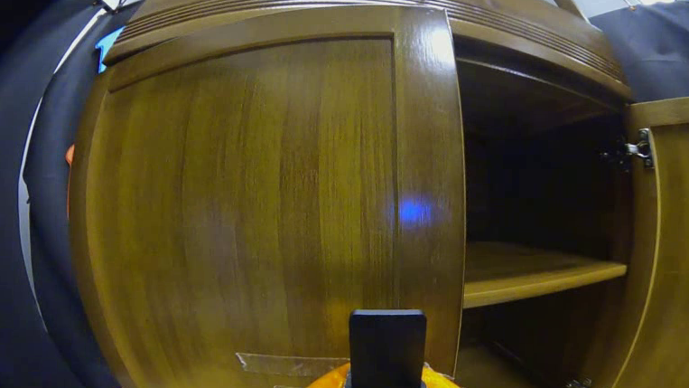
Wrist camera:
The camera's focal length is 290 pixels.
the dark upright handle at (387, 361) to the point at (227, 322) straight line (metres) ... 0.092
range to the dark upright handle at (387, 361) (metres) ... 0.090
the point at (234, 193) camera distance (metres) ... 0.137
more distant: the point at (336, 381) or the point at (227, 322) ... point at (227, 322)
